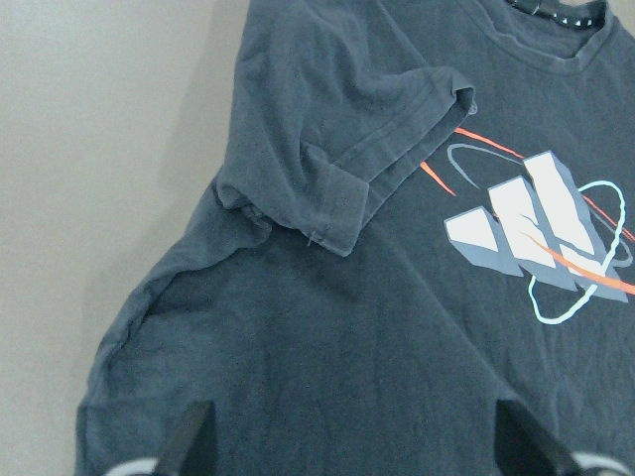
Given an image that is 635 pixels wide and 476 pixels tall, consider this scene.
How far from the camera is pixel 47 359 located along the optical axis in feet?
0.651

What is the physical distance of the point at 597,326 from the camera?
0.342 m

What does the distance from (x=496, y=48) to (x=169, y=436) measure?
384 millimetres

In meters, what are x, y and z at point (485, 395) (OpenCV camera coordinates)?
(0.101, 0.093, 0.277)

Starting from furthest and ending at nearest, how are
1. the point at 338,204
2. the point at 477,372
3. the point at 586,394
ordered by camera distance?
the point at 586,394 → the point at 477,372 → the point at 338,204

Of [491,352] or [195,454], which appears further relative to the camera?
[491,352]

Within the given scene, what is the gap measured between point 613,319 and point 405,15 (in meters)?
0.285

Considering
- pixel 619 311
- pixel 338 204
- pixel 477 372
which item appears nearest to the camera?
pixel 338 204

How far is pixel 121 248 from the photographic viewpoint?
224 mm

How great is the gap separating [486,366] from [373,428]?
0.293 feet

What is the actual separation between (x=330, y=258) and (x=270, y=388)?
0.258ft

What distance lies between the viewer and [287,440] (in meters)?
0.223

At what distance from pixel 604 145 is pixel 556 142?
0.060 meters

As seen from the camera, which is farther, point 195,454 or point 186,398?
point 186,398

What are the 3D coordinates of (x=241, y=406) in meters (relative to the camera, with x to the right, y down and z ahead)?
(-0.036, 0.079, 0.219)

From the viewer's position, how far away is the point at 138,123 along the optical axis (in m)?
0.247

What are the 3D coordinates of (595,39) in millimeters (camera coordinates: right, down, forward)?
(273, -198, 451)

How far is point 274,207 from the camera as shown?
9.17 inches

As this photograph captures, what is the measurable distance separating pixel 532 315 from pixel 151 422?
0.251 m

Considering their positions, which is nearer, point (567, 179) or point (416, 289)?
point (416, 289)

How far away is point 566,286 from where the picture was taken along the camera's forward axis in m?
0.343

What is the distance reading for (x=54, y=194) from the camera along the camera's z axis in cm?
21.9

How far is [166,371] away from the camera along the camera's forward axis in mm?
210
